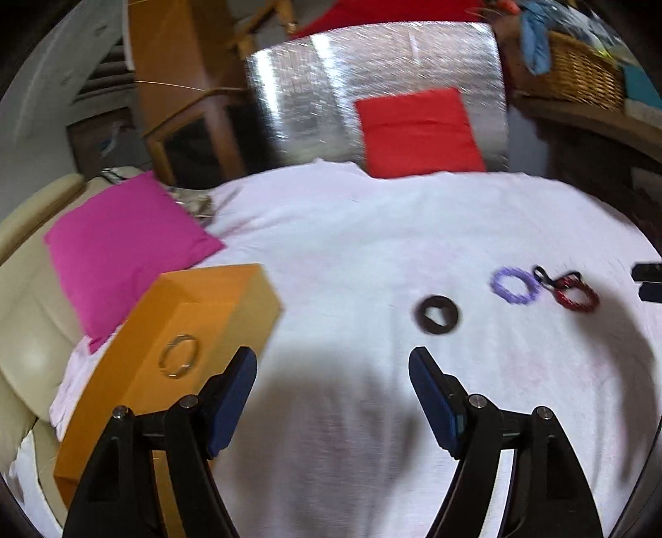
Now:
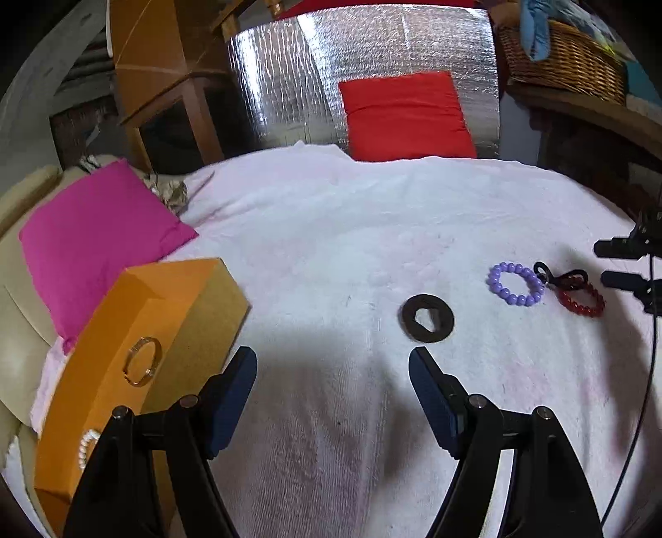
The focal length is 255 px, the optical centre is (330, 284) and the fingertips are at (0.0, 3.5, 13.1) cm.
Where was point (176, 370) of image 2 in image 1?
[218, 361]
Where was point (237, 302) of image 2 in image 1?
[273, 304]
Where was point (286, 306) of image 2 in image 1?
[315, 307]
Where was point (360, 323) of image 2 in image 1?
[380, 320]
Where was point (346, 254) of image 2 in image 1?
[368, 262]
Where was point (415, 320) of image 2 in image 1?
[428, 317]
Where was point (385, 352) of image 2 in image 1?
[402, 344]
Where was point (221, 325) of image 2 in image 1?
[260, 323]
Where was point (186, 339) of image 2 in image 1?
[232, 332]
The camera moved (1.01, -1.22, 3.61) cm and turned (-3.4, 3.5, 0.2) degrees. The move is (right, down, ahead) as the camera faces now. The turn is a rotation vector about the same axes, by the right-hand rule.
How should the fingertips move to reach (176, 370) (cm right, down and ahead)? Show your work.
Match in image 1: (218, 361)
Lens distortion: too large to triangulate
Depth by eye ≈ 14.9 cm
Right of the camera ≈ -10.9 cm
Down from the camera ≈ 6.0 cm
Offset = (right, down, depth) - fingertips = (-10.9, 6.0, 14.9) - (0.0, 3.5, 13.1) = (-10.9, 2.5, 1.8) cm
Between the fingers? no
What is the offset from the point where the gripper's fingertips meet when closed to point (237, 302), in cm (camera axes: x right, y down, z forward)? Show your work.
Match in image 1: (273, 304)
Lens distortion: too large to triangulate
Depth by eye ≈ 22.6 cm
Right of the camera ≈ -8.6 cm
Down from the camera ≈ 1.7 cm
Offset = (right, down, depth) - fingertips = (-8.6, 1.7, 22.6) - (0.0, 3.5, 13.1) = (-8.6, -1.8, 9.5) cm
Between the fingers? no
